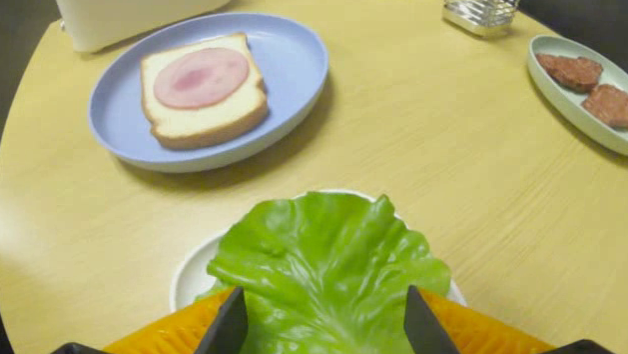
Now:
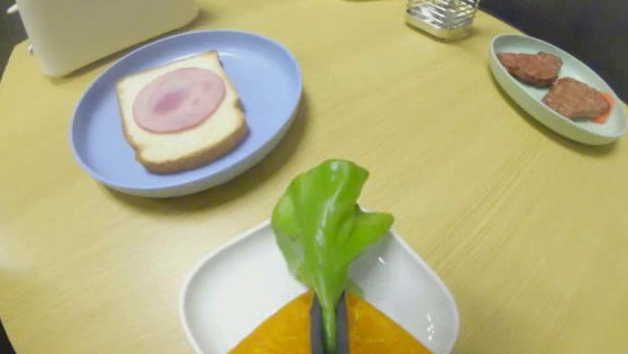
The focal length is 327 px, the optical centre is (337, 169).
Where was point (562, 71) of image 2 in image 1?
[602, 77]
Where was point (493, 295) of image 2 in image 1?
[512, 306]
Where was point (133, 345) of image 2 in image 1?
[121, 323]
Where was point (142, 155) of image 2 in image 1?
[157, 130]
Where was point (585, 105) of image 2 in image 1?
[624, 114]
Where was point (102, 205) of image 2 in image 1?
[113, 178]
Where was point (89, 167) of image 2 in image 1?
[104, 140]
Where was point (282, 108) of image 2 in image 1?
[304, 91]
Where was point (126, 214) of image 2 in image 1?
[135, 188]
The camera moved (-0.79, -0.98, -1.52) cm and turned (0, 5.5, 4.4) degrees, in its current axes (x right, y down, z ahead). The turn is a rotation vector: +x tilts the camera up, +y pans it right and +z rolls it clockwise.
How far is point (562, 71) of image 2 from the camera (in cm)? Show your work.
Same point in image 1: (602, 77)
Lens distortion: too large to triangulate
Depth ~ 36.7 cm
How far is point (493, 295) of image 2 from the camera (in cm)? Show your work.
Same point in image 1: (512, 306)
Lens distortion: too large to triangulate
Depth ~ 19.9 cm
